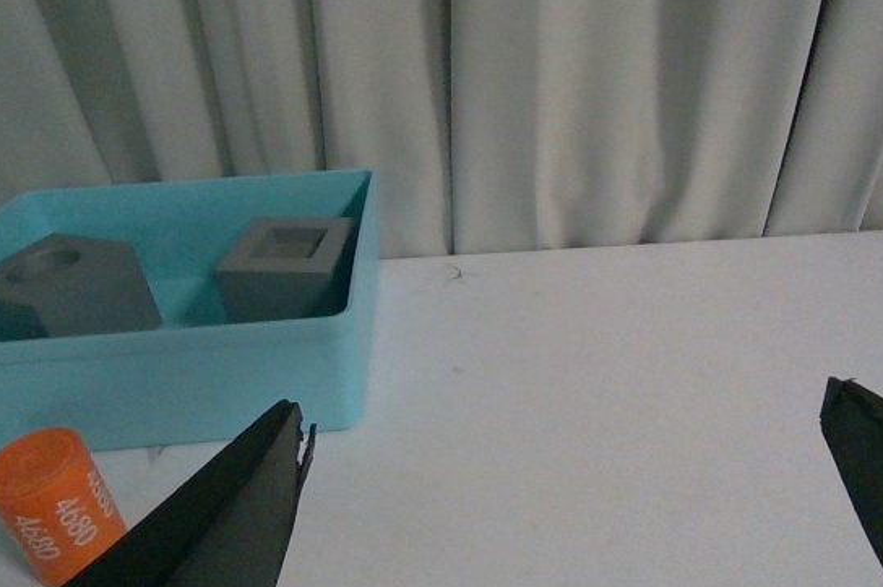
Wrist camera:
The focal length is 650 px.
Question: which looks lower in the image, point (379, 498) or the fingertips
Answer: point (379, 498)

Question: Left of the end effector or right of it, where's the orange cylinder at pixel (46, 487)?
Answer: left

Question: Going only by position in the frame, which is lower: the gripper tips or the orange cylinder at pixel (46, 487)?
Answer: the orange cylinder at pixel (46, 487)

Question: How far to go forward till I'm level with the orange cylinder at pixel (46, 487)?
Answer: 5.6 inches

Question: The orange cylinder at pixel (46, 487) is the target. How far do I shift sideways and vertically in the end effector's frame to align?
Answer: left: 8.9 inches, down: 7.4 inches

